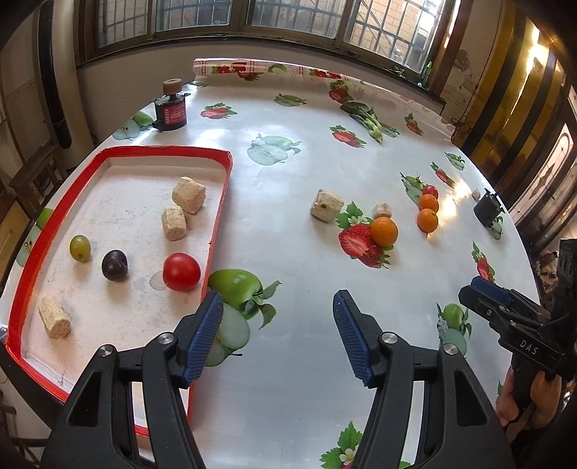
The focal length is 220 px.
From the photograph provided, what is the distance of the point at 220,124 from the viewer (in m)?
0.360

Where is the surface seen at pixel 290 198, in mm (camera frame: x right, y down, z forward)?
(16, -46, 268)

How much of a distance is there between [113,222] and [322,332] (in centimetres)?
24.6

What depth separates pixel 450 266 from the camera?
0.249 metres

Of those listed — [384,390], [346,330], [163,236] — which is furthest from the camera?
[163,236]

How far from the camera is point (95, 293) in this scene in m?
0.151

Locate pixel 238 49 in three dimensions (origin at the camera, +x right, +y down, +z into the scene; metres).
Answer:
(-0.229, -1.114, 0.961)

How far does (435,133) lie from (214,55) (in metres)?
1.276

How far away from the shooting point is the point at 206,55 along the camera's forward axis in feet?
3.224

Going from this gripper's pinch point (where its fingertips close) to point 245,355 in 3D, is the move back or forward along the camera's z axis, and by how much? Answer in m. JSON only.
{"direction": "forward", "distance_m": 0.028}

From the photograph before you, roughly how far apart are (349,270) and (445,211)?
27.4cm

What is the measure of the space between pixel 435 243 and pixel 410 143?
348mm

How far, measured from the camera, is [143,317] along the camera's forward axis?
15.4 centimetres

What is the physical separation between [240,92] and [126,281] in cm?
52.0

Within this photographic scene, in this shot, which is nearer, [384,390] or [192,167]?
[384,390]

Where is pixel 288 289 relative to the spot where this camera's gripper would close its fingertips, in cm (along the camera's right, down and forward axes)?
(1.1, 1.3, 6.8)

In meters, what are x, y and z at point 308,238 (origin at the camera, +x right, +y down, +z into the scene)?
(0.033, 0.002, 0.237)

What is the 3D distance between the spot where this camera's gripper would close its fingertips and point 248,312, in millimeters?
63

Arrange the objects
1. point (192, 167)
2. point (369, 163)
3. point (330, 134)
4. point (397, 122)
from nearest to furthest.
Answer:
point (192, 167)
point (369, 163)
point (330, 134)
point (397, 122)

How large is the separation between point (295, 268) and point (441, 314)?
0.628 feet

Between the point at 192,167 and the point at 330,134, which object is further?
the point at 330,134

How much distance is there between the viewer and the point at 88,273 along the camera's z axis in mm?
159

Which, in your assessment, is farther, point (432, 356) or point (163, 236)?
point (163, 236)

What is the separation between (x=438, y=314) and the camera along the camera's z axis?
0.201 meters

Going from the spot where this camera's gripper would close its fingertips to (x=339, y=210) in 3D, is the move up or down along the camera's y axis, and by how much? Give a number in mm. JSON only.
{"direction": "up", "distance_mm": 63}

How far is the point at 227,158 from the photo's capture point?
0.847 feet

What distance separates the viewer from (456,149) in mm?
539
